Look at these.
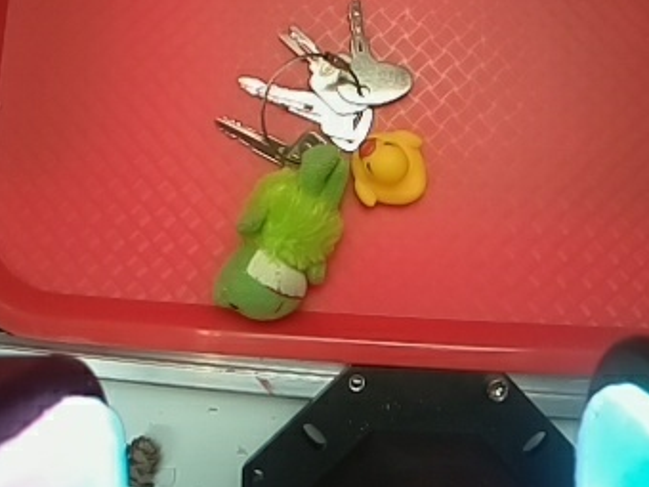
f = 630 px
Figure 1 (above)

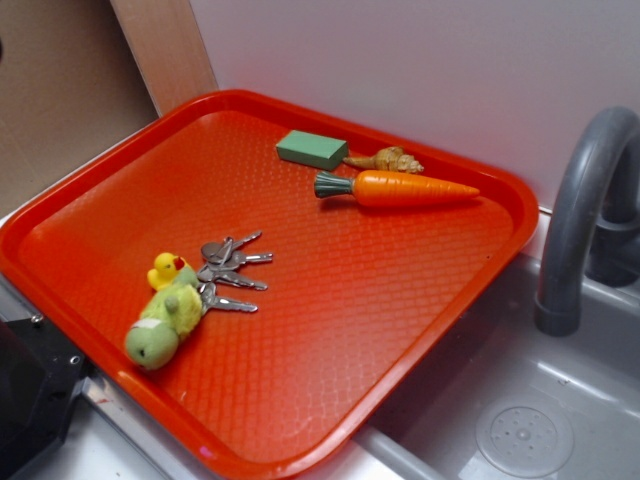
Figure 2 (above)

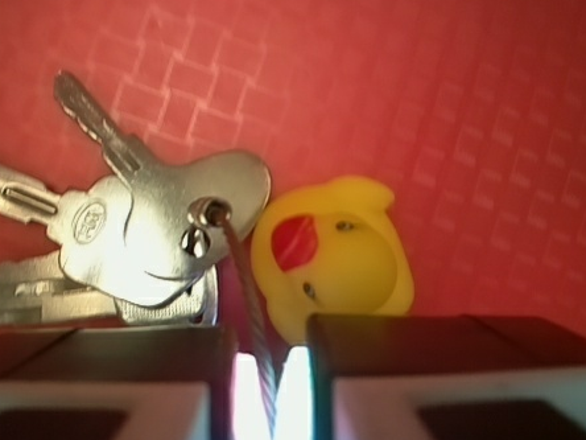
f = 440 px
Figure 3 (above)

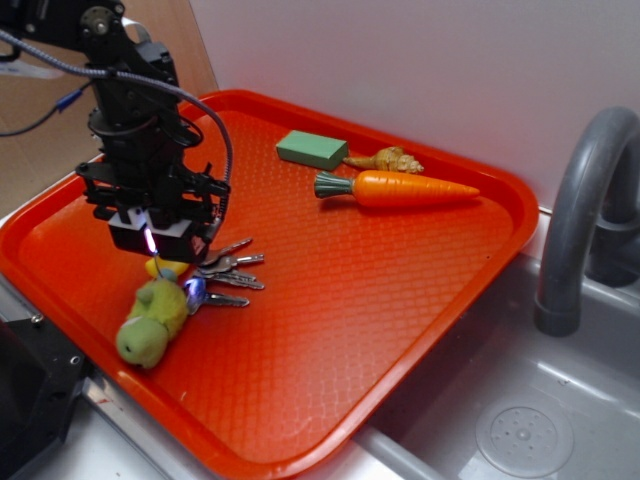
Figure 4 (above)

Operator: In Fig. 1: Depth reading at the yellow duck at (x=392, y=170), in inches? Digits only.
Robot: 11.1
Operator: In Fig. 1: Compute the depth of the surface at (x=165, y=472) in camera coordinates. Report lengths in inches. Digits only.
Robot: 12.0
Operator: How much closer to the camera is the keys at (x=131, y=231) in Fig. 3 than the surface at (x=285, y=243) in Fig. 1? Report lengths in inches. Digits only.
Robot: 6.8
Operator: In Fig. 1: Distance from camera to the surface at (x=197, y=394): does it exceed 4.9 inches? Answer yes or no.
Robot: Yes.
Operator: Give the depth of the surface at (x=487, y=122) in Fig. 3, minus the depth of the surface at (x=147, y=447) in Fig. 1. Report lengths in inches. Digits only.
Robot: -7.4
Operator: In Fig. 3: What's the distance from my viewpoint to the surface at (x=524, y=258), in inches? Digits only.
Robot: 4.7
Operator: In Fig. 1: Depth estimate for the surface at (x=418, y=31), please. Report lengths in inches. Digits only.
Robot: 11.3
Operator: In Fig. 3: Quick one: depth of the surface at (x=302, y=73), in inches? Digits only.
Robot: 4.1
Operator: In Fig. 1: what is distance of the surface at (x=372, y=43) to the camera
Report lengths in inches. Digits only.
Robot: 11.3
